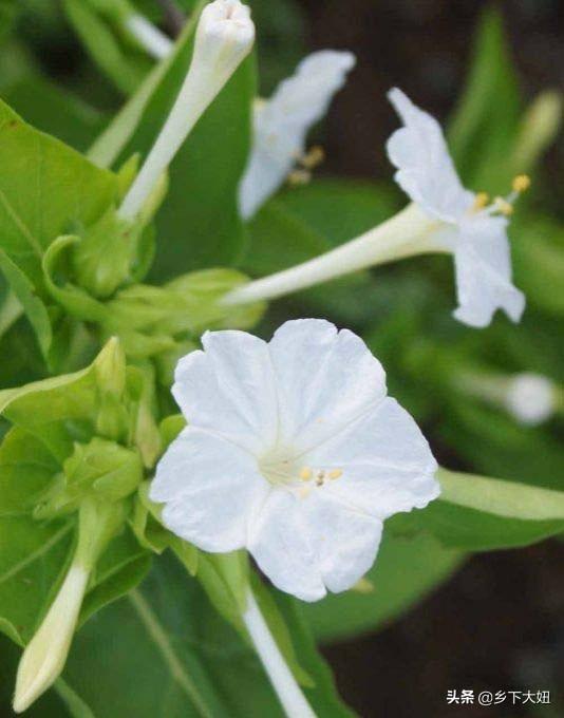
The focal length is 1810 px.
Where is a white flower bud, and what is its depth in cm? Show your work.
Position in the image: (51, 641)
Opposite edges: (19, 712), (83, 568)
Size in the image = sqrt((83 - 19)**2 + (712 - 568)**2) = 158 px
True size ~ 1.5 cm
Distance = focal length * true size / size in the image = 1810 * 1.5 / 158 = 17.2 cm
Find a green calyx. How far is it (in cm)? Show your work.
Position in the image: (92, 477)
Opposite edges: (34, 510), (138, 453)
Size in the image = sqrt((138 - 34)**2 + (510 - 453)**2) = 119 px
True size ~ 1.2 cm
Distance = focal length * true size / size in the image = 1810 * 1.2 / 119 = 18.3 cm
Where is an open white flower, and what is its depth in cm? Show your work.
Position in the image: (292, 454)
Opposite edges: (192, 353), (376, 551)
Size in the image = sqrt((376 - 192)**2 + (551 - 353)**2) = 270 px
True size ~ 2.7 cm
Distance = focal length * true size / size in the image = 1810 * 2.7 / 270 = 18.1 cm
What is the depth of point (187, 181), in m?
0.22
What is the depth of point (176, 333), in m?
0.20
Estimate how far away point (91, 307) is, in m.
0.20
